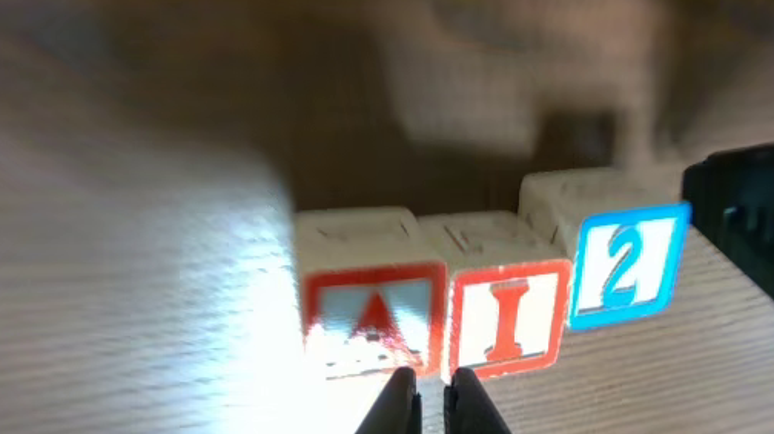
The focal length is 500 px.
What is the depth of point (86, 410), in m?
0.121
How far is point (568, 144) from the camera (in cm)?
13.3
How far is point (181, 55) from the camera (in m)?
0.098
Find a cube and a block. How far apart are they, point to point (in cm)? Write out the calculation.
Cube: pixel (607, 220), depth: about 10.7 cm
Block: pixel (509, 270), depth: about 10.4 cm
Gap across the image: about 2.4 cm
Depth gap = 10.7 - 10.4 = 0.3 cm
Distance = sqrt(gap across the image^2 + depth gap^2) = sqrt(2.4^2 + 0.3^2) = 2.4 cm
